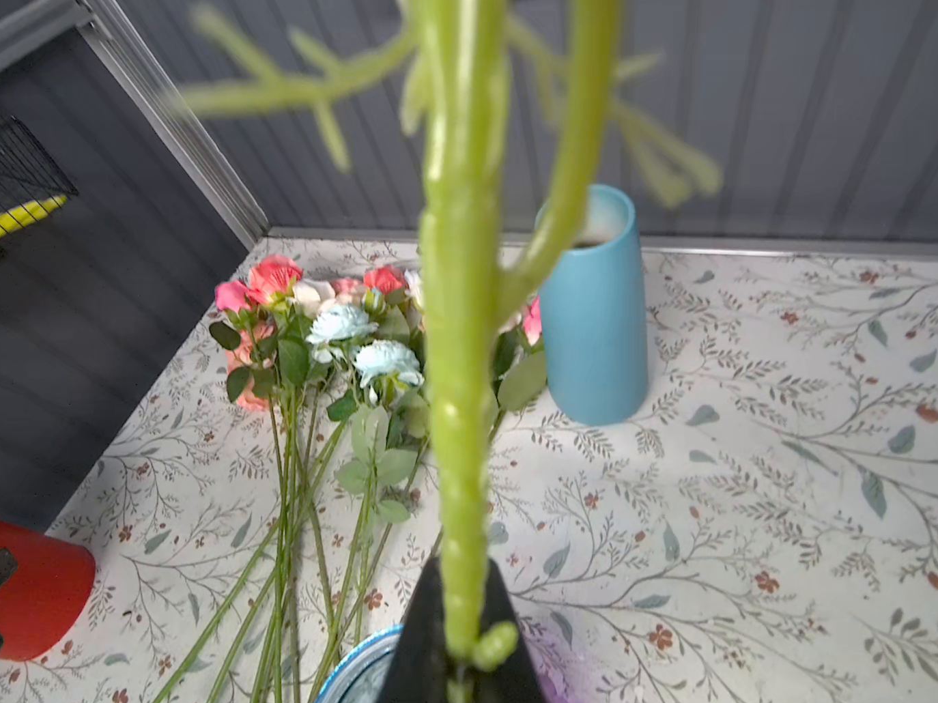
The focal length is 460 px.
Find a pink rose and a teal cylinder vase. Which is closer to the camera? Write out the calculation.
Pink rose: pixel (276, 274), depth ≈ 58.2 cm
Teal cylinder vase: pixel (594, 294), depth ≈ 32.9 cm
Comparison: 32.9 < 58.2
Closer: teal cylinder vase
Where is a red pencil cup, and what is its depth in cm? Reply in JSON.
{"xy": [34, 607], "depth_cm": 45.2}
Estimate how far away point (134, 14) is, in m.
0.61
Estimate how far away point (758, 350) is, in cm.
46.1
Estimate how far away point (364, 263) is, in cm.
71.3
